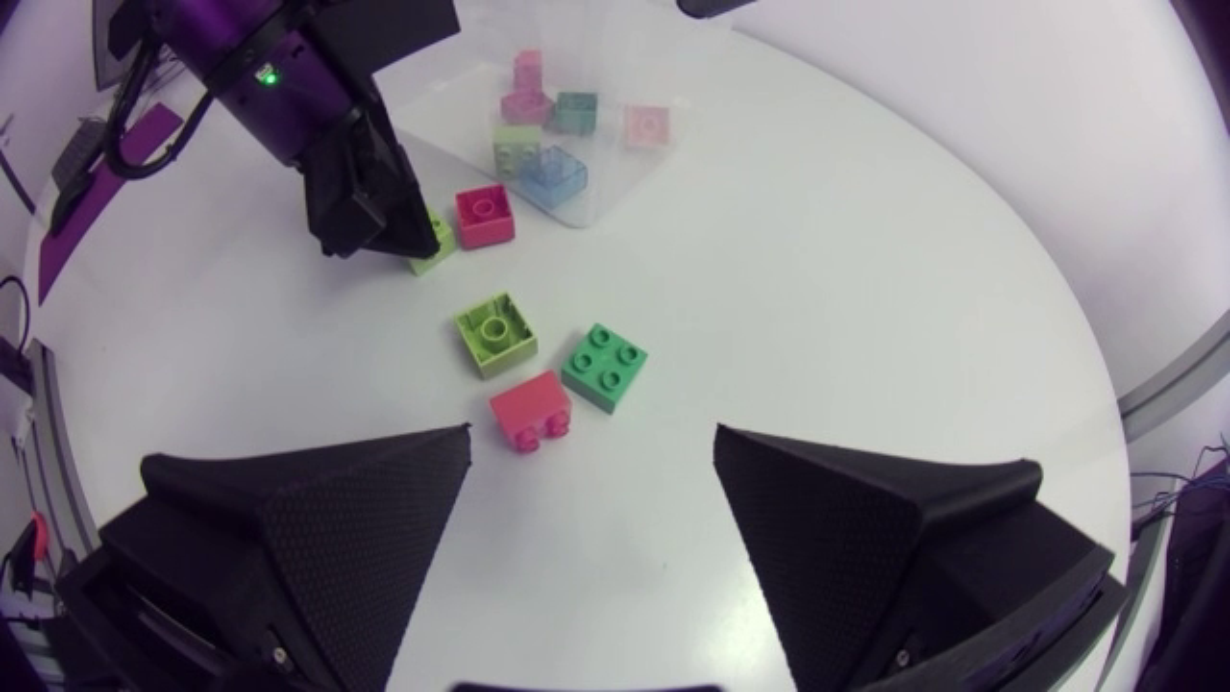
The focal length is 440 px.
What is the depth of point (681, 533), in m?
0.19
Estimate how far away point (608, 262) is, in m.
0.27
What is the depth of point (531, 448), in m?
0.20
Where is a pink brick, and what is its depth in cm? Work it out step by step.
Location: (531, 410)
Edges: (501, 430), (567, 398)
Apparent size = √((567 − 501)² + (430 − 398)²) = 73 px
True size ≈ 3.2 cm
Distance = focal length × true size / apparent size = 440 × 3.2 / 73 = 19.3 cm
